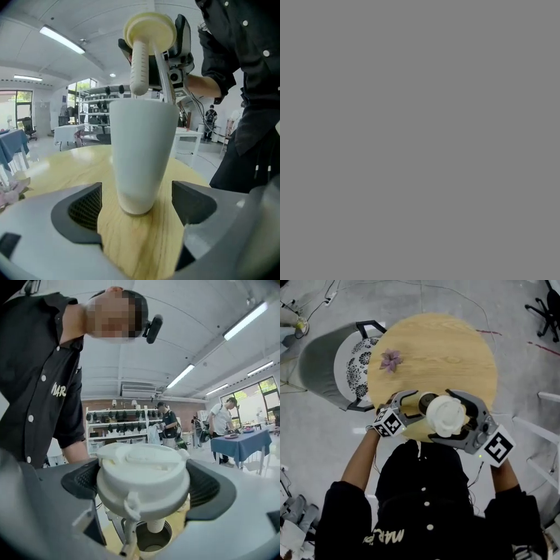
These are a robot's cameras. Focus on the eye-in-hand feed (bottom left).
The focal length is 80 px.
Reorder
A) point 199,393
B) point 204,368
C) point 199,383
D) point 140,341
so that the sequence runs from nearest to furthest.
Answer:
point 140,341 < point 204,368 < point 199,383 < point 199,393

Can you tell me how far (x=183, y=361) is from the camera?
1.939 meters

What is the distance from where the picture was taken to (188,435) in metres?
3.378

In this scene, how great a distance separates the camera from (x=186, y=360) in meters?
1.892

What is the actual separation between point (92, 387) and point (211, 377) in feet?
16.020

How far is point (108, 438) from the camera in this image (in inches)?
101.34

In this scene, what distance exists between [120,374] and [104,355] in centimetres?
69.4

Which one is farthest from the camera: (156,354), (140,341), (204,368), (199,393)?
(199,393)

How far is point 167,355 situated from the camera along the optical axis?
5.808ft

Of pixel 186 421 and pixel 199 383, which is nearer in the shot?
pixel 199 383

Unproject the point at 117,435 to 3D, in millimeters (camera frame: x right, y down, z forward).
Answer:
(-739, 506, 2643)

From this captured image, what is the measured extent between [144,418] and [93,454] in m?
2.095

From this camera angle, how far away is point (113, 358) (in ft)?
5.864

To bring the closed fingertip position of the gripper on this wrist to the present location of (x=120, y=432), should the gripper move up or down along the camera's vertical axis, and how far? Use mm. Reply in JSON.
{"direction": "down", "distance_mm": 357}

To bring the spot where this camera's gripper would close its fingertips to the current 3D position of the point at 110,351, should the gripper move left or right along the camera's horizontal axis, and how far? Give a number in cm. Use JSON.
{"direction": "left", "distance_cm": 71.2}

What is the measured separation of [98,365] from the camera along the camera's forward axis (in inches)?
77.02

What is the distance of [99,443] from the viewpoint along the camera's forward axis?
246.5 cm

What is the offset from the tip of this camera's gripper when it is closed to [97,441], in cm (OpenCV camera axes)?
(-146.5, 67.4, 257.4)

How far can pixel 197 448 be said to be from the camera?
3.177m

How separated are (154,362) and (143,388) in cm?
109.7

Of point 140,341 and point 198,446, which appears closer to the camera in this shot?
point 140,341

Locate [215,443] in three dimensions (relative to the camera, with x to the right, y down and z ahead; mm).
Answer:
(1273, 414, 1079)

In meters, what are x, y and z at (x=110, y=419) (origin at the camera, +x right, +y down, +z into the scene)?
(-0.985, -0.008, 2.679)

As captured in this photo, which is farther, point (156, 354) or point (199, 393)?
point (199, 393)

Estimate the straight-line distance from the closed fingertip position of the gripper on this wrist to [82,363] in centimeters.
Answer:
273.7

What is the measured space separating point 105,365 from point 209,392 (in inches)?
180.36

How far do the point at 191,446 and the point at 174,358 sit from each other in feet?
11.549
